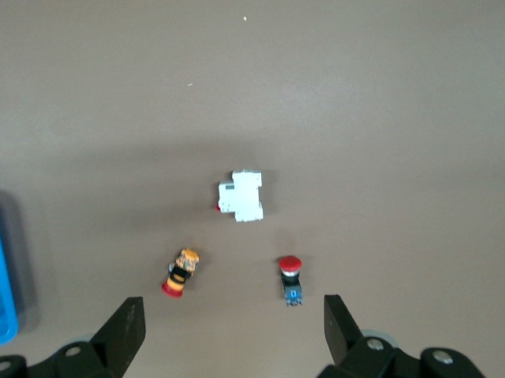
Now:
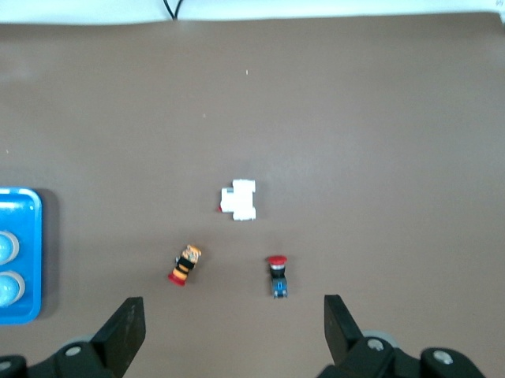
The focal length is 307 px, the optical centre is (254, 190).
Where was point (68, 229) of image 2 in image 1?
[35, 236]
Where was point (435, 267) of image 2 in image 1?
[475, 262]
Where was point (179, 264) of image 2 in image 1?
[173, 274]
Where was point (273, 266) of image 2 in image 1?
[285, 272]
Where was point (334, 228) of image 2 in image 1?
[358, 223]
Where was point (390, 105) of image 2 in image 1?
[441, 59]
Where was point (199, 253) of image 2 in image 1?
[196, 259]
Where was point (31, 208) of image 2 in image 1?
out of view
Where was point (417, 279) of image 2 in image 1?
[453, 275]
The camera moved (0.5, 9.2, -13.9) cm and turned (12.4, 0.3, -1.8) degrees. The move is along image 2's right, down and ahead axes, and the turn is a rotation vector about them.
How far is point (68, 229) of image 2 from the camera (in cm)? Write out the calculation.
Same point in image 1: (35, 236)
Lens distortion: small
Without the rotation = (35, 236) rotated by (-12.4, -0.3, 1.8) degrees = (18, 300)
Disparity in y = 300 - 229 = 71 px
Pixels from centre = 300 - 190 = 110 px
Depth = (focal length · move down - pixels from centre · move ahead) / disparity = (307 · 9.2 - 110 · (-13.9)) / 71 = (2824.4 - (-1529)) / 71 = 4353.4 / 71 = 61.3 cm
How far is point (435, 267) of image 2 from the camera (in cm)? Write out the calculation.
Same point in image 1: (475, 262)
Lens distortion: small
Without the rotation = (475, 262) rotated by (-12.4, -0.3, 1.8) degrees = (487, 344)
Disparity in y = 344 - 267 = 77 px
Pixels from centre = 344 - 190 = 154 px
Depth = (focal length · move down - pixels from centre · move ahead) / disparity = (307 · 9.2 - 154 · (-13.9)) / 77 = (2824.4 - (-2140.6)) / 77 = 4965 / 77 = 64.5 cm
